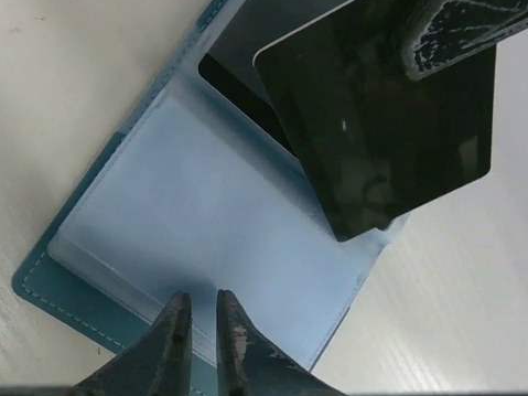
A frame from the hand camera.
### In the left-right direction, how far is the card near (x=386, y=121) from the fingers?
A: right 4.9cm
B: left 4.9cm
A

### From the wrist camera view, how far is the wallet near (x=221, y=231) from the fingertips?
A: 0.3cm
B: 0.6cm
C: 2.3cm
D: 1.1cm
C

### Along the approach direction, how far must the gripper still advance to reach the card near (x=386, y=121)?
A: 2.4cm
B: 1.3cm
A

